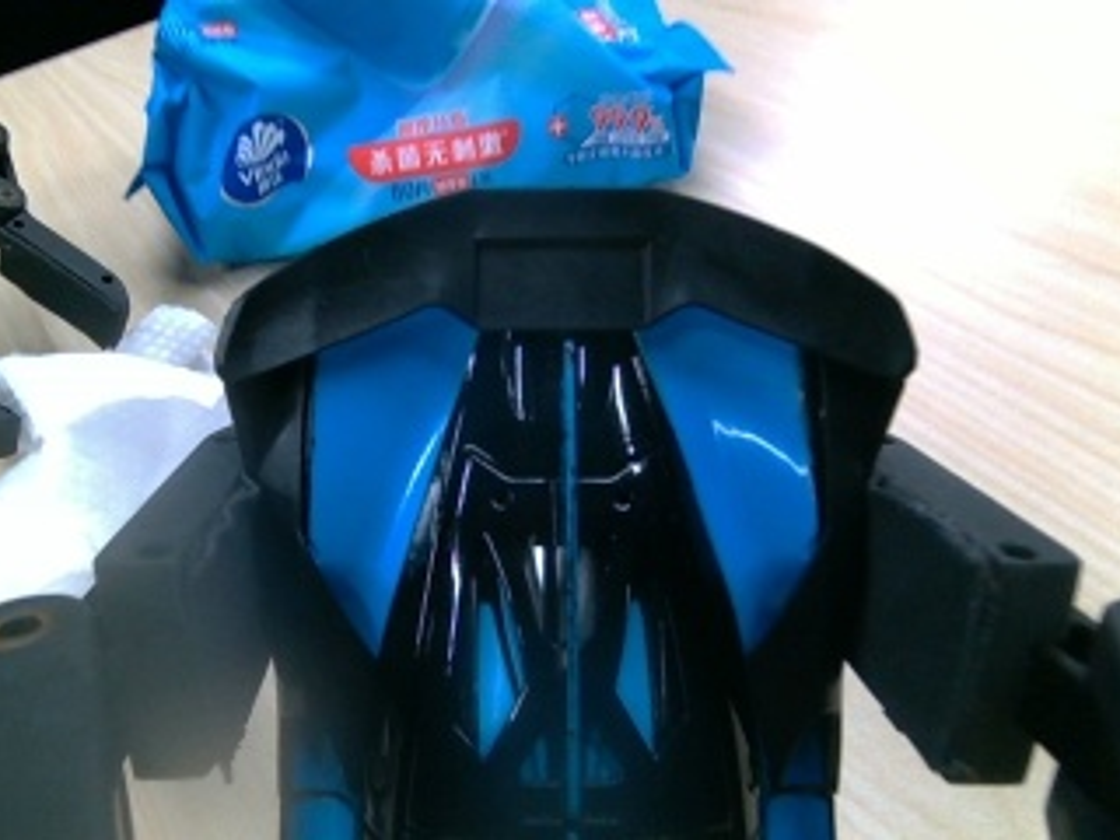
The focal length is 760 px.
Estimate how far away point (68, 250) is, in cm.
21.3
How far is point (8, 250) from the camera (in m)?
0.21
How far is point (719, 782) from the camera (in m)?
0.08
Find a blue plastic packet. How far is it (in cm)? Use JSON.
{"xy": [337, 110], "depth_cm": 26.0}
